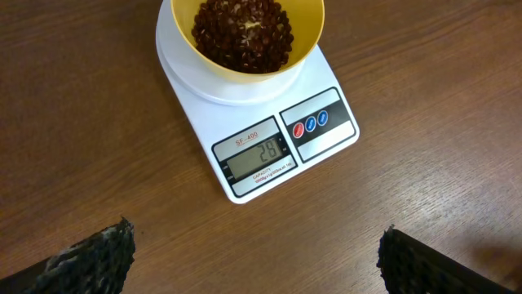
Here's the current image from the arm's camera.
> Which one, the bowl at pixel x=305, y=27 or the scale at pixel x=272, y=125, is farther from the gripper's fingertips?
The bowl
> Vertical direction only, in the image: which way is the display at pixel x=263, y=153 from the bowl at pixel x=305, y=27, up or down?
Down
